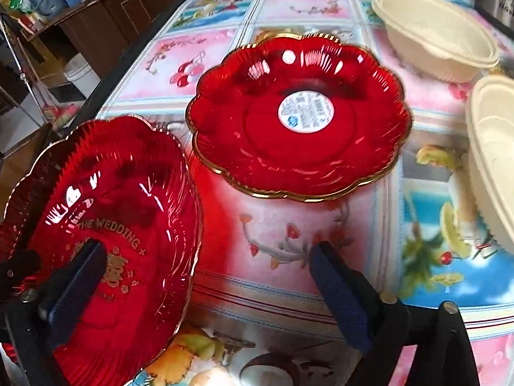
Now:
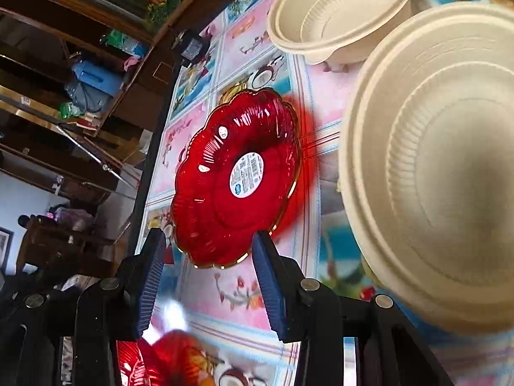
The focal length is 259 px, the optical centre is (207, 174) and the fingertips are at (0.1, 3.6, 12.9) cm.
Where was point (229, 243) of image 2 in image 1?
[278, 176]
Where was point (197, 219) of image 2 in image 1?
[228, 134]
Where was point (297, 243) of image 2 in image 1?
[378, 200]
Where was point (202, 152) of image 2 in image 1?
[246, 67]
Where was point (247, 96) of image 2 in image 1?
[328, 41]
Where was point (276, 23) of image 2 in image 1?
[377, 8]
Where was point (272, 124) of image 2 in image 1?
[360, 78]
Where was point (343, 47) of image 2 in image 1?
[448, 58]
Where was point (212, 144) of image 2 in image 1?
[263, 65]
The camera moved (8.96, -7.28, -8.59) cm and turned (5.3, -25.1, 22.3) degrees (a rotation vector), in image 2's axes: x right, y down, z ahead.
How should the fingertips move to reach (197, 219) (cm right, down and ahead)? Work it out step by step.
Same point in image 1: (228, 134)
Lens distortion: small
With the camera's turn undone = (228, 134) rotated by (-5.3, 25.1, -22.3) degrees = (335, 125)
Parallax in x = 335 - 197 = 138 px
Pixels from centre = 335 - 207 = 128 px
Depth = (focal length * move right - pixels from centre * move ahead) / parallax = (259 * 8.96 - 128 * (-8.59)) / 138 = (2320.64 - (-1099.52)) / 138 = 3420.16 / 138 = 24.8 cm
Right of the camera = (x - centre x) * depth / focal length = (197 - 207) * 24.8 / 259 = -1.0 cm
Down from the camera = (y - centre y) * depth / focal length = (219 - 174) * 24.8 / 259 = 4.3 cm
Offset = (right, down, depth) - fingertips = (-1.0, 4.3, 24.8) - (0.1, 3.6, 12.9) = (-1.1, 0.7, 11.9) cm
If I closed now, would that point be between the fingertips? no
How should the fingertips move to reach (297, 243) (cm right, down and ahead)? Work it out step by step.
Same point in image 1: (378, 200)
Lens distortion: too large to triangulate
Depth by eye ≈ 16.1 cm
Right of the camera ≈ 6.0 cm
Down from the camera ≈ 4.6 cm
Offset = (right, down, depth) - fingertips = (6.0, 4.6, 16.1) - (0.1, 3.6, 12.9) = (5.9, 1.0, 3.2) cm
If I closed now, would that point be between the fingertips? no
